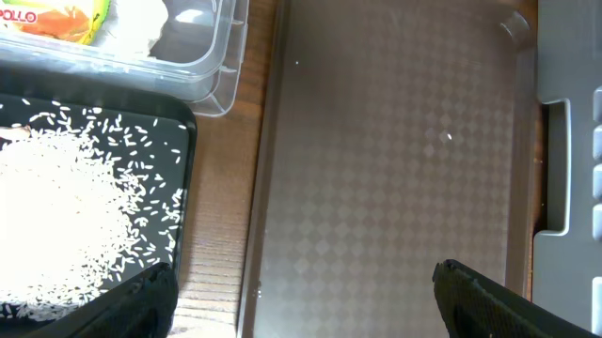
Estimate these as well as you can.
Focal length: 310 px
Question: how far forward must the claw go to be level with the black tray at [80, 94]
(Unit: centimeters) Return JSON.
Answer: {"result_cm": 16.7}

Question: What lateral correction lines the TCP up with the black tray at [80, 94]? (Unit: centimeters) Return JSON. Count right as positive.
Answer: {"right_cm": -17.4}

